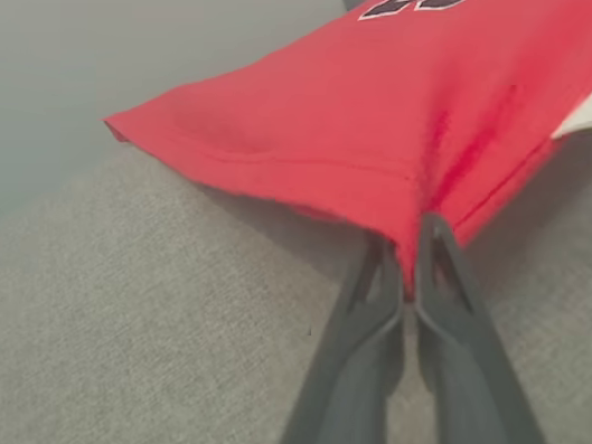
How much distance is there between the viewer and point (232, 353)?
18.6cm

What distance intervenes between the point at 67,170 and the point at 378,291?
0.534m

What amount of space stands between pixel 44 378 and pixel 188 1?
0.391 meters

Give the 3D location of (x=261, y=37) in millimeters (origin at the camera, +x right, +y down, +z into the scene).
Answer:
(-36, -186, 563)

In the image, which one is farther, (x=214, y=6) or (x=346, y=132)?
(x=214, y=6)

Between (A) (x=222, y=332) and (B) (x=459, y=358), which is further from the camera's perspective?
(A) (x=222, y=332)

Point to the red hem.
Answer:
[398, 201]

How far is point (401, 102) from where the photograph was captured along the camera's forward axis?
165mm

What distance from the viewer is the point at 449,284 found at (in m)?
0.082

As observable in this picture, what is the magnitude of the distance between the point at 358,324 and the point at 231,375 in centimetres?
11.2

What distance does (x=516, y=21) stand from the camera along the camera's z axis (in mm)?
170

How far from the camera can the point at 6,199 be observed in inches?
22.07

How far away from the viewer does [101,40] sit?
0.506 m

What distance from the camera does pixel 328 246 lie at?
19.7 cm

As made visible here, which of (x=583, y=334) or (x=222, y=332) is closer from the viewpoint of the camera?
(x=583, y=334)

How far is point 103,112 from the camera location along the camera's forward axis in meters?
0.547

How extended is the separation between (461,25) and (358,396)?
15.9cm

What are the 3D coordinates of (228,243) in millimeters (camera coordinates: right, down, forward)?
(-24, 8, 220)
